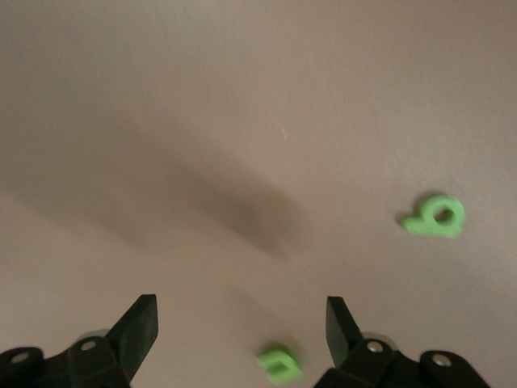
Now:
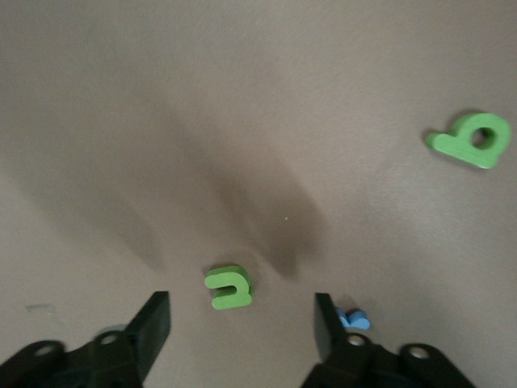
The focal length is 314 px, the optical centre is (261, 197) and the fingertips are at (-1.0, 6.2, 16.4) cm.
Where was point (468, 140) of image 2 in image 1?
[432, 217]
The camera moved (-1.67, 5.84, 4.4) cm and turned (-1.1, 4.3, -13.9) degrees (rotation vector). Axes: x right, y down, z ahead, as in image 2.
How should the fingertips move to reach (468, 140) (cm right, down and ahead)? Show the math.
In image 1: (432, 217)
Lens distortion: small
Corrected for the turn = (432, 217) rotated by (1.1, -4.3, 13.9) degrees = (394, 247)
Disparity in y = 247 - 140 = 107 px
Pixels from centre = 247 - 197 = 50 px
Depth = (focal length × move down - pixels from centre × move ahead) / disparity = (314 × 5.84 - 50 × 4.4) / 107 = (1833.76 - 220) / 107 = 1613.76 / 107 = 15.1 cm
Right of the camera = (x - centre x) × depth / focal length = (468 - 261) × 15.1 / 314 = 10.0 cm
Down from the camera = (y - centre y) × depth / focal length = (140 - 197) × 15.1 / 314 = -2.7 cm
From the fingertips = (right, down, depth) - fingertips = (10.0, -2.7, 15.1) - (-1.0, 6.2, 16.4) = (11.0, -8.9, -1.3) cm
Between the fingers? no
